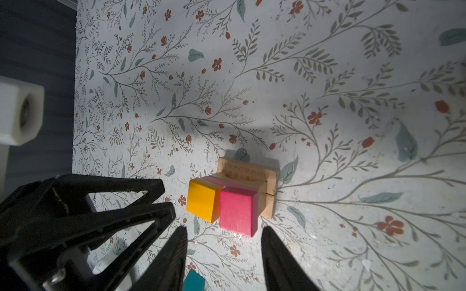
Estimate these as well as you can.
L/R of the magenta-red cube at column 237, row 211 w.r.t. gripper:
Right.
